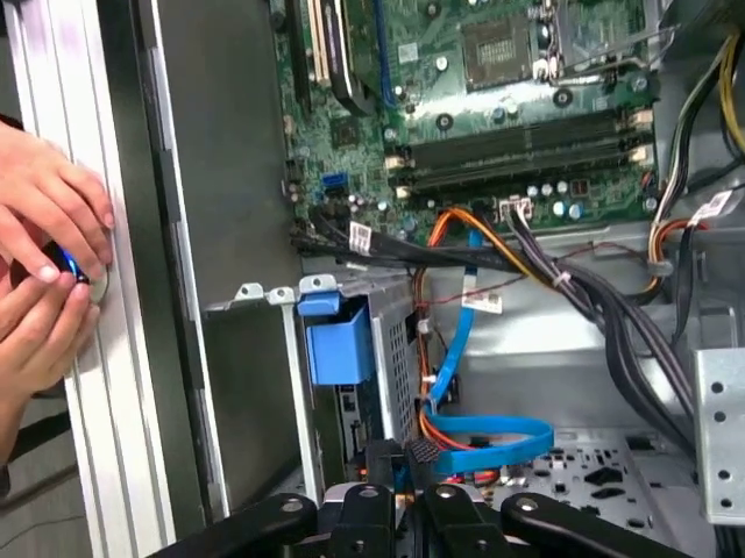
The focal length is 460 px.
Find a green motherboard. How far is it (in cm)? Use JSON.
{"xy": [477, 121], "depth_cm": 30.9}
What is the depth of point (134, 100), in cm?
20.1
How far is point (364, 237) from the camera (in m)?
0.26
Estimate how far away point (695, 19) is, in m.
0.23
